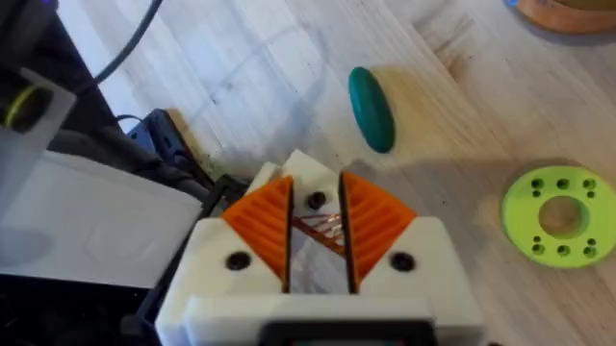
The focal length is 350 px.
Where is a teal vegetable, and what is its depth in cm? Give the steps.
Position in the image: (370, 109)
Endpoints: (357, 67), (385, 153)
Size in the image = √((385 − 357)² + (153 − 67)²) = 90 px
Physical size ≈ 9.0 cm
Depth = focal length × physical size / size in the image = 350 × 9.0 / 90 = 35.0 cm
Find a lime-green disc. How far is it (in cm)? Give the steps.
Position in the image: (527, 213)
Endpoints: (558, 165), (558, 267)
Size in the image = 267 − 165 = 102 px
Physical size ≈ 8.8 cm
Depth = focal length × physical size / size in the image = 350 × 8.8 / 102 = 30.2 cm
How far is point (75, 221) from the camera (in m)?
0.17
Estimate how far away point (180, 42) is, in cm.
43.4
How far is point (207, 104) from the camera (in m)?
0.42
